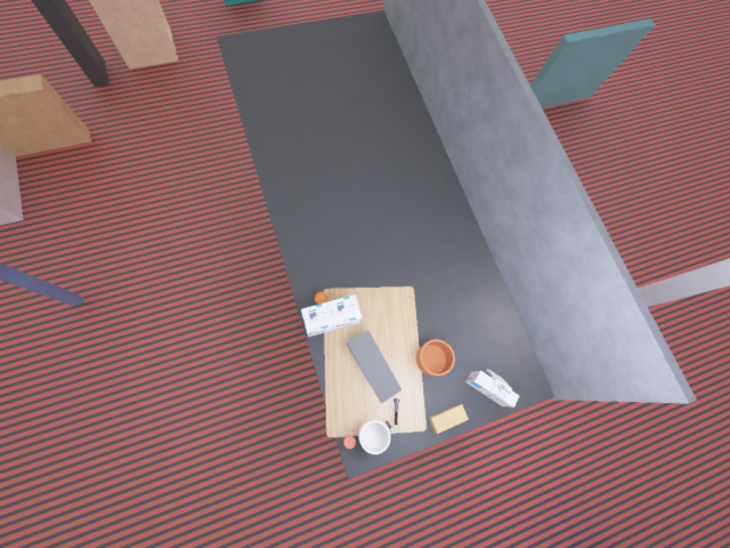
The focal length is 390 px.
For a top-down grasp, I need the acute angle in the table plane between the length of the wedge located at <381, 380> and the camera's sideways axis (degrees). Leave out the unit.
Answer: 59
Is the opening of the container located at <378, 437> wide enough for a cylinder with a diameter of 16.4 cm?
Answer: no
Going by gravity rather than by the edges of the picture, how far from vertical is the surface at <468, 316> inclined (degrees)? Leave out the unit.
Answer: 90
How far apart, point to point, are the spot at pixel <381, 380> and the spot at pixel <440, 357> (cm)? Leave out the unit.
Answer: 19.8
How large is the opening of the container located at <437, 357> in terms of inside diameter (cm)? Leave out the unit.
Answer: 9.4
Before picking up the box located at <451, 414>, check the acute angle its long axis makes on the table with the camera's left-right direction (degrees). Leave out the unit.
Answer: 21
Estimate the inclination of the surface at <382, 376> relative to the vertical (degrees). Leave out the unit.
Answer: 79
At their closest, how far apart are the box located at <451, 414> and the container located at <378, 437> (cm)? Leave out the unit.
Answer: 13.5
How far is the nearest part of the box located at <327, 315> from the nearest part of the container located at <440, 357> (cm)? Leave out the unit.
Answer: 19.7
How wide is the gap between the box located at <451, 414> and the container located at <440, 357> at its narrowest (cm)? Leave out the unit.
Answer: 10.0
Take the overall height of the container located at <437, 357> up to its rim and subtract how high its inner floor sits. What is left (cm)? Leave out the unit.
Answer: 6.3
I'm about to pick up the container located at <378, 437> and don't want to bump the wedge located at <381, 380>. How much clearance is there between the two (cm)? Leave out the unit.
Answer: 5.0
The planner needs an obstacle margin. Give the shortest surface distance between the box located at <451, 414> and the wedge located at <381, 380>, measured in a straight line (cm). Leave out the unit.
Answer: 10.9
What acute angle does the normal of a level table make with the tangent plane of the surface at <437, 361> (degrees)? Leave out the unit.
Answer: 90
